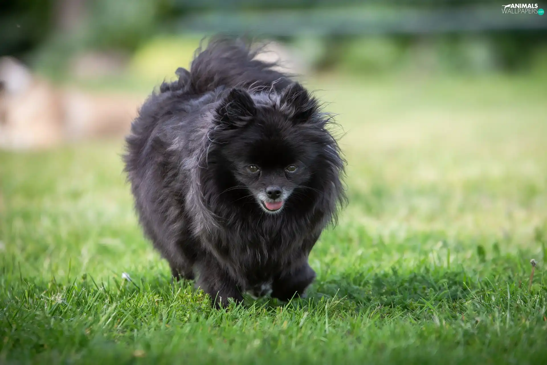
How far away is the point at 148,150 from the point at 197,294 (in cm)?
103

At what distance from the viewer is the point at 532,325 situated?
3105mm

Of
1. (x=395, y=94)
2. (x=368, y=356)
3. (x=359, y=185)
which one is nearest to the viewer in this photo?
(x=368, y=356)

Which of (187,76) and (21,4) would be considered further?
(21,4)

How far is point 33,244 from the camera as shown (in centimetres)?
539

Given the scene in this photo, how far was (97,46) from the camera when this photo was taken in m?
17.9

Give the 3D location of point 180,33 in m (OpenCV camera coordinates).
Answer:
(-3.25, -5.18, 19.61)

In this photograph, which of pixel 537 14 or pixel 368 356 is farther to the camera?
pixel 537 14

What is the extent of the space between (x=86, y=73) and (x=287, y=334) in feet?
52.7

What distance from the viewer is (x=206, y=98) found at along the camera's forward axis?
12.6ft

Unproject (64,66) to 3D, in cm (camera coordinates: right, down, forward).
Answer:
(-499, -277, 1344)

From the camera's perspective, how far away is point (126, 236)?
18.7 feet

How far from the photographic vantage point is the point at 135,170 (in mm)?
4113

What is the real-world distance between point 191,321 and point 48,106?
9.29 meters

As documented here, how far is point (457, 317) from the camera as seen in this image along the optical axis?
3352 mm

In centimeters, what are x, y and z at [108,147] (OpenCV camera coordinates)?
(-320, -68, 1090)

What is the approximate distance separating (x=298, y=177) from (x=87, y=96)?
403 inches

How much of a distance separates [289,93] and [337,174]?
603 millimetres

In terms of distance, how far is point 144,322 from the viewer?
334cm

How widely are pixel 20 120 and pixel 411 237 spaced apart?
8693 mm

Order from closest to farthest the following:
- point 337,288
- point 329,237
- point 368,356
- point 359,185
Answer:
point 368,356 < point 337,288 < point 329,237 < point 359,185

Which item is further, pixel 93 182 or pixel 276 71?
pixel 93 182

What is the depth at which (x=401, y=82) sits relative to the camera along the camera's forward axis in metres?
18.7
